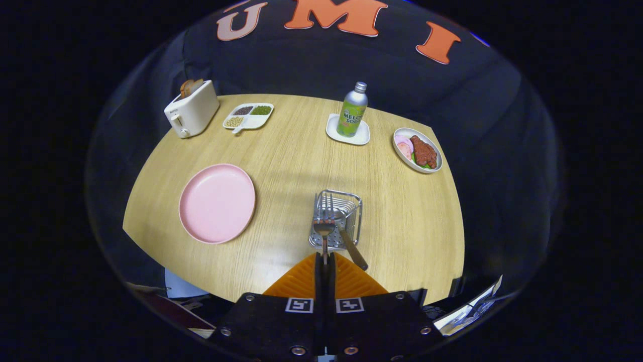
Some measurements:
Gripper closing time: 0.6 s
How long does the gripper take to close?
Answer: It takes 0.6 s to close.
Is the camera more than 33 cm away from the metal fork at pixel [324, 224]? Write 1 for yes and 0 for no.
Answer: 0
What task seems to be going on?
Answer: The gripper seems to be handling cutlery at a wire holder, perhaps to set the table.
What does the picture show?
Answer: A fisheye view of a gripper at a wooden table with a pink plate, a wire holder with cutlery, a green bottle, a divided dish, a bowl of food and a white toaster.
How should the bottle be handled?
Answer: Grip it firmly around the body and keep it upright so it doesn't tip over.
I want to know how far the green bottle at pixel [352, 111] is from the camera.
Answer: Approx. 37.9 cm.
